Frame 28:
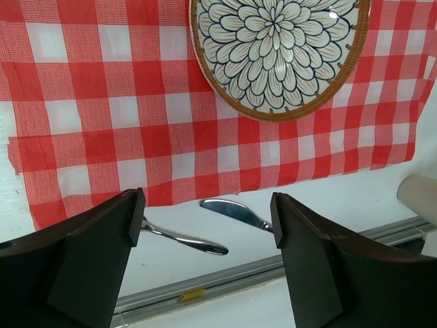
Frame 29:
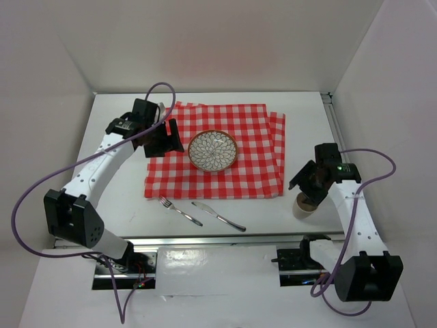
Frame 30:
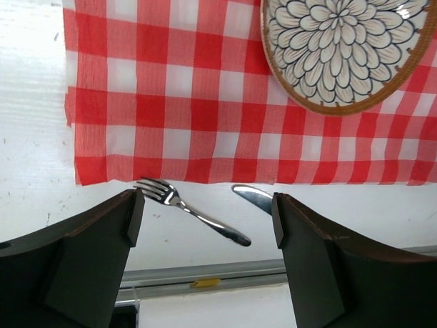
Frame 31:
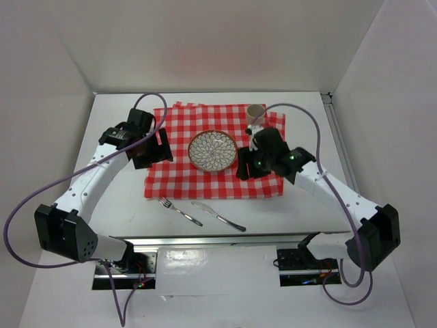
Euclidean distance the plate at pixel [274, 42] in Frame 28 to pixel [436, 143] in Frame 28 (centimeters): 39
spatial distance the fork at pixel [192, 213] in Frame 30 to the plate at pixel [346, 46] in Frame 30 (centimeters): 26
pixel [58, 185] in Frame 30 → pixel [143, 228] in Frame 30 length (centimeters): 11
